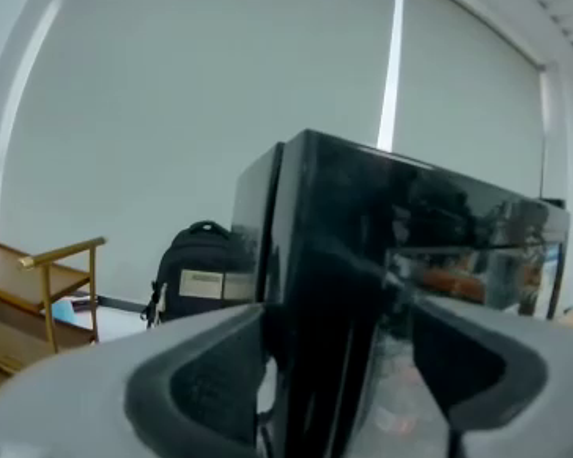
Between the point at x=232, y=170 and the point at x=383, y=304, how far is it?
1: 9 inches 2: 36 inches 3: 18 inches
Answer: 2
From the viewpoint of this shot, is the point at x=383, y=304 under 2.4 inches away?
1: Yes 2: No
Answer: 2
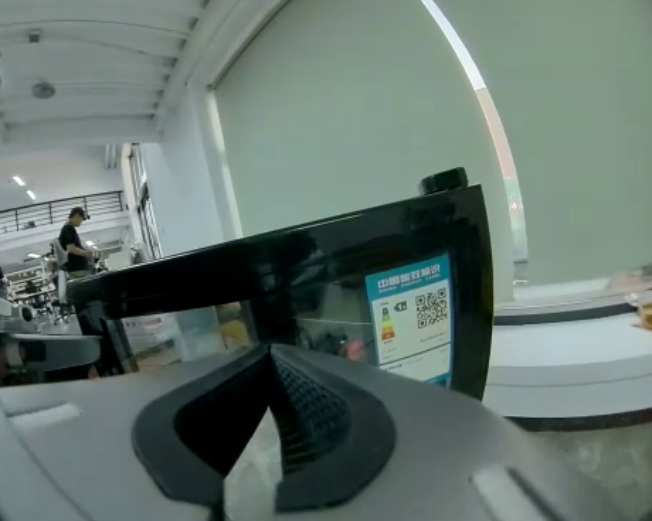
Between the point at x=132, y=91 and the point at x=91, y=153, how far is it?
1: 183 inches 2: 632 inches 3: 340 inches
Answer: 1
From the viewpoint of this shot, is the point at x=91, y=153 under 50 inches away?
1: No 2: Yes
Answer: 1
